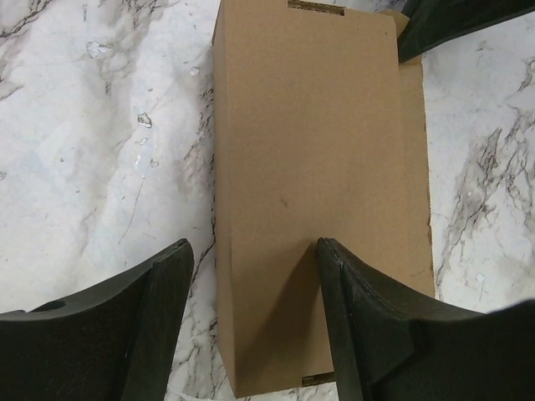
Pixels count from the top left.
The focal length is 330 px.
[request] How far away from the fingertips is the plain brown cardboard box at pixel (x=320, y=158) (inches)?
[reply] Close to 2 in.
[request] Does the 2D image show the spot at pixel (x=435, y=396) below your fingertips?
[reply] Yes.
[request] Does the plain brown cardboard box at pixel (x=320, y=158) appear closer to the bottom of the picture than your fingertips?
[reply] No.
